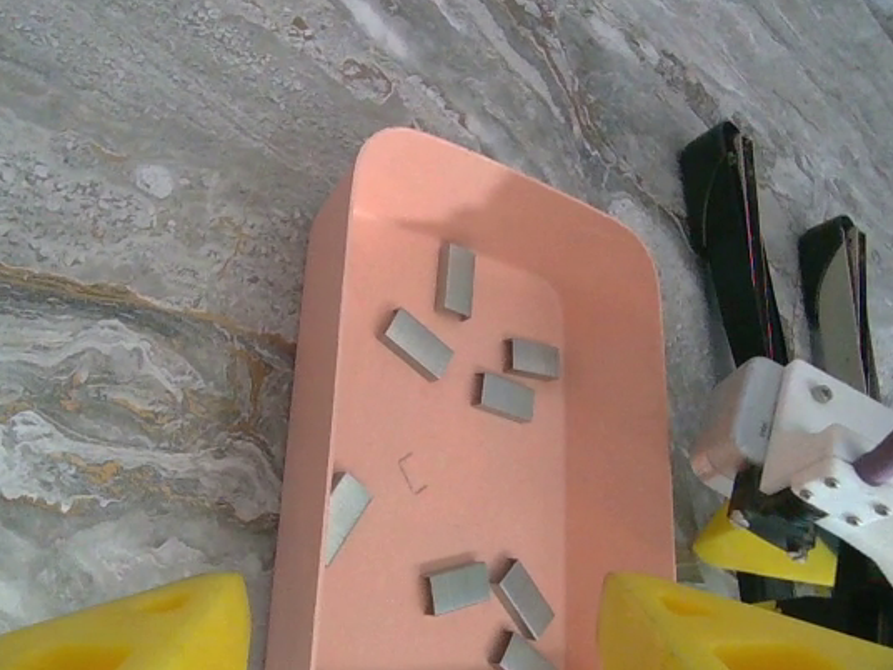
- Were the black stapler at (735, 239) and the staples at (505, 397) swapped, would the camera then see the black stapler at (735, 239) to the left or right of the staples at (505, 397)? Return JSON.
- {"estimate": "left"}
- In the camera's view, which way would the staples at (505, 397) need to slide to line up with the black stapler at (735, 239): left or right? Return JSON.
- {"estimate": "right"}
